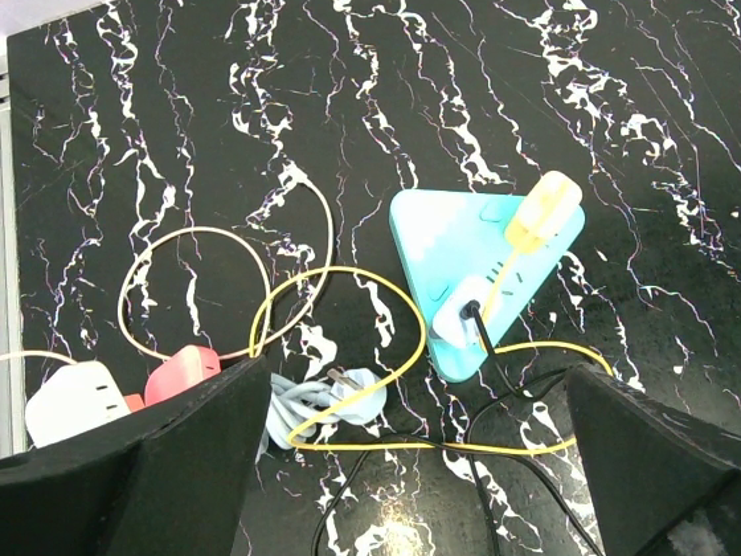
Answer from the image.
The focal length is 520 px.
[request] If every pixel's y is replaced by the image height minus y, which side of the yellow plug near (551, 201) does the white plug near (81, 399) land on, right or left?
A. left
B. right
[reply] A.
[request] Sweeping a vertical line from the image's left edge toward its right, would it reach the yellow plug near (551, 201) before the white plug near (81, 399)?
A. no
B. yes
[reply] A.
